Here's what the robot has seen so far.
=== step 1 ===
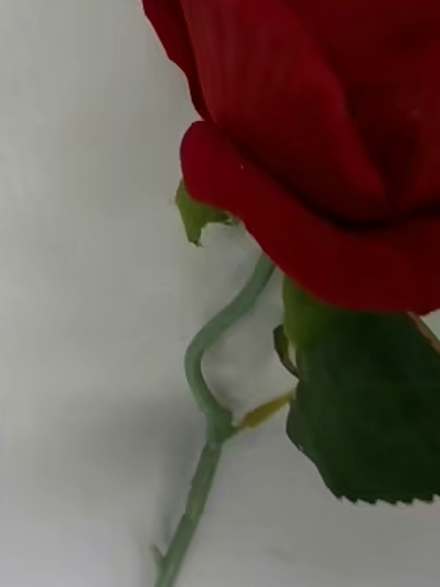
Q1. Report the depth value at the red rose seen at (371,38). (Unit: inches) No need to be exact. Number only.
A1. 3

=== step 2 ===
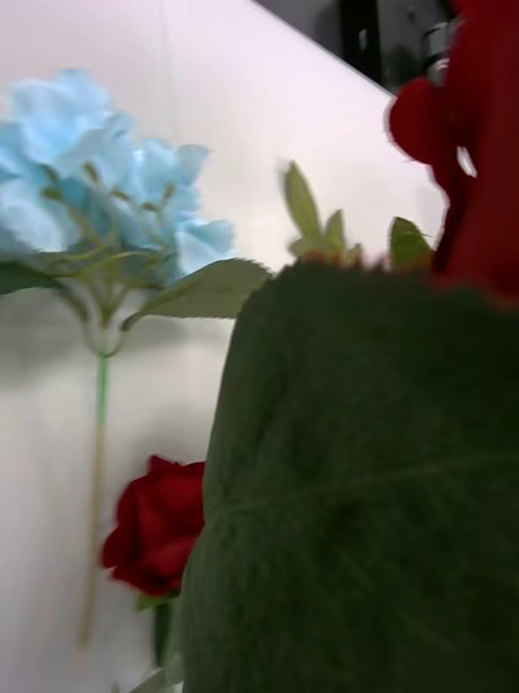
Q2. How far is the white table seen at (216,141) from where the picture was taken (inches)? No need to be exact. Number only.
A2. 13

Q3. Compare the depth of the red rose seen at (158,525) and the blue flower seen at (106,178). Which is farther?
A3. red rose

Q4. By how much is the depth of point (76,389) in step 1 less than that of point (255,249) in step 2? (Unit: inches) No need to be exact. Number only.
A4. 7

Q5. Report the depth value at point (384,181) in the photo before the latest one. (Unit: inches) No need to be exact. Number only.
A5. 3

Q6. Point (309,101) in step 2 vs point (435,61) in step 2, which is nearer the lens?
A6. point (309,101) in step 2

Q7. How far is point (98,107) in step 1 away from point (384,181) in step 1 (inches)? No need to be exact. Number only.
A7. 3

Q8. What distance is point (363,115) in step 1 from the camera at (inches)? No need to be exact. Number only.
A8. 3

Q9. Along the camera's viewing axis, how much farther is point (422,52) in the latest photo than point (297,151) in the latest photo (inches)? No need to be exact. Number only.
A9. 65

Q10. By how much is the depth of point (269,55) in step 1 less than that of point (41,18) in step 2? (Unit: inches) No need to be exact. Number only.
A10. 7

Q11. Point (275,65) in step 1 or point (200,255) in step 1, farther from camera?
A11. point (200,255) in step 1

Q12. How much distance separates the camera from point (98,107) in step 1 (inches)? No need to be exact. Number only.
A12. 5

